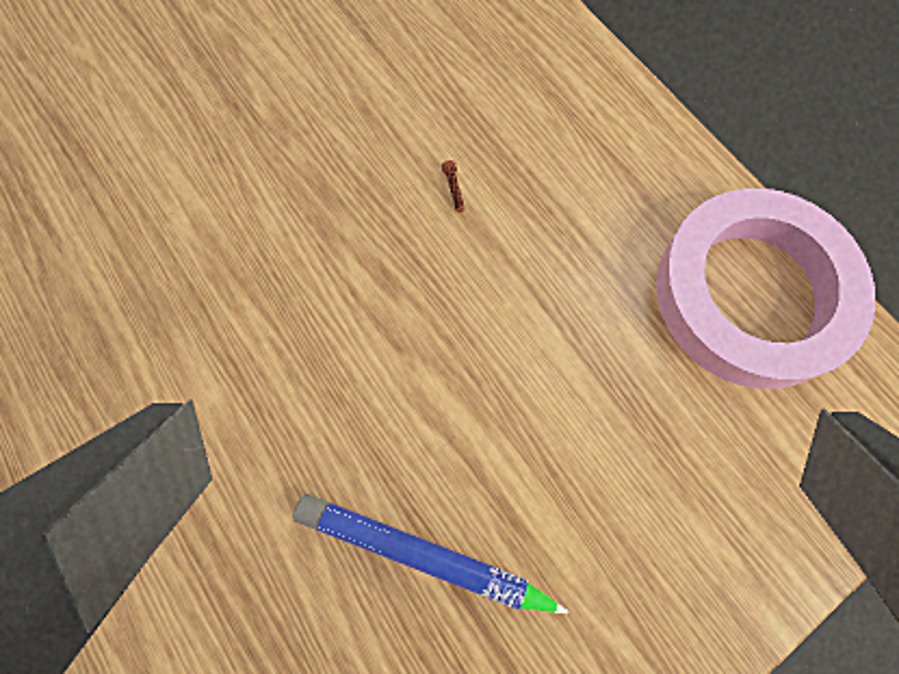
Operator: The gripper needs to line up with the marker; what side-to-side move does that take? Reply in plain English.
Robot: My estimate is 1.7 inches to the left.
Operator: Can you tell how far the roll of tape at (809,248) is from the camera? Reply in plain English.
Robot: Maybe 12.3 inches.
Operator: How far in front of the end effector tip, along its axis, is the bolt? Reply in plain English.
Robot: 10.2 inches from the fingertips.
Operator: Please report the left/right offset of the bolt from the gripper. Reply in plain English.
Robot: From here, 1.4 inches to the left.
Operator: Distance between end-effector fingertips and the surface at (785,291)? Reply in plain English.
Robot: Something like 11.3 inches.
Operator: Say whether the surface at (772,456) is less than 6 inches from the pincer tips. Answer yes or no.
Robot: no
Operator: For the tool to point directly at the marker, does it move up or down in the camera picture? Reply in plain English.
Robot: Go down.
